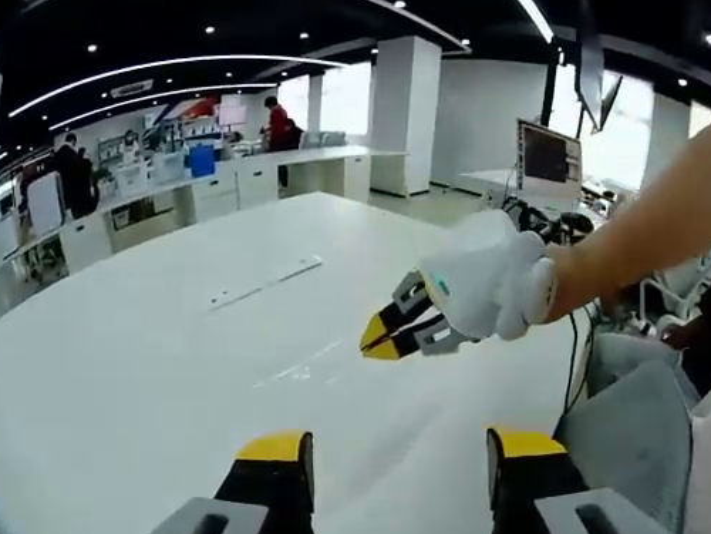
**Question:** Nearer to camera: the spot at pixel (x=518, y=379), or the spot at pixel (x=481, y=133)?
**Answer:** the spot at pixel (x=518, y=379)

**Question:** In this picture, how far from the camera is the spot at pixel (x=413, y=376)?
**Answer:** 0.394m

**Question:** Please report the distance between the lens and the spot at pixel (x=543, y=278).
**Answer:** 0.137m

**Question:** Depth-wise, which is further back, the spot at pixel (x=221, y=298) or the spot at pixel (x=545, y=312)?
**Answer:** the spot at pixel (x=221, y=298)

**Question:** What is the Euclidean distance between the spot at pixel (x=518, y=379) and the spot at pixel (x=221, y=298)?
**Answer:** 0.558m

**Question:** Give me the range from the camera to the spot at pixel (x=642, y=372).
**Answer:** 0.209m

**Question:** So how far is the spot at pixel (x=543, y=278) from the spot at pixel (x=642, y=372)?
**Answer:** 0.259m

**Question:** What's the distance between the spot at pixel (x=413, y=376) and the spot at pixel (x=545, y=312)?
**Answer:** 0.280m

